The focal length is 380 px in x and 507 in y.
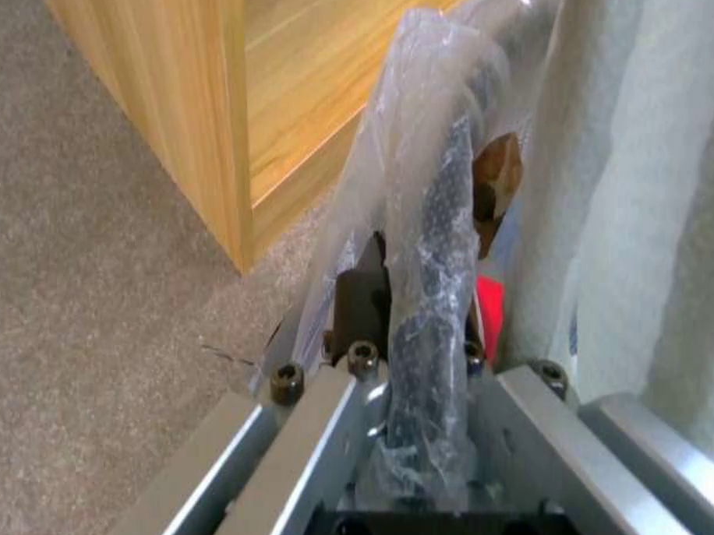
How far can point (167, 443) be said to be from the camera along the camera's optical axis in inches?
14.32

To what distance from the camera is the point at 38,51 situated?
0.484 m

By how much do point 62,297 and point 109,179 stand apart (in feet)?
0.378

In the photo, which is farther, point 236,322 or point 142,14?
point 236,322

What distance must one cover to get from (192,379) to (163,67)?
0.225m

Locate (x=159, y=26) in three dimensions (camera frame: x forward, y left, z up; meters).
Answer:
(0.279, 0.147, 0.135)

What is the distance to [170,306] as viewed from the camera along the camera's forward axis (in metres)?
0.407

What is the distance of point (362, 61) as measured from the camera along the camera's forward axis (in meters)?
0.453

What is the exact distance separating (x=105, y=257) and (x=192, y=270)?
0.092 meters

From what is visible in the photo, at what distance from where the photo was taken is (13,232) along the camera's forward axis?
1.318ft

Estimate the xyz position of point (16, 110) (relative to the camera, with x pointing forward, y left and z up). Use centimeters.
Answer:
(45.0, 41.0, 14.2)

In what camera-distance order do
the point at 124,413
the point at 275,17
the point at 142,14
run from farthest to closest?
the point at 275,17
the point at 124,413
the point at 142,14

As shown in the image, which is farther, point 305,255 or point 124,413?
point 305,255

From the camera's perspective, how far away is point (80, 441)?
1.146 feet

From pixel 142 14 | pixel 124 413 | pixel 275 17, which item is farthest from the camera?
pixel 275 17

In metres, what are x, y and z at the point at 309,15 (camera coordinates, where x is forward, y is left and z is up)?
(0.459, 0.057, 0.230)

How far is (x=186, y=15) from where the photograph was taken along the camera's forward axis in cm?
24.3

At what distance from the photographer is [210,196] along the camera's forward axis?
1.260ft

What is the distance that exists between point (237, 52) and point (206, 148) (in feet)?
0.347

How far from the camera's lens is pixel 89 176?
0.439 metres

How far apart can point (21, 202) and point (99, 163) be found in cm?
8.2

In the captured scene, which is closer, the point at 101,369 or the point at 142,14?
the point at 142,14

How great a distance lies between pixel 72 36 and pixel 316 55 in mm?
326
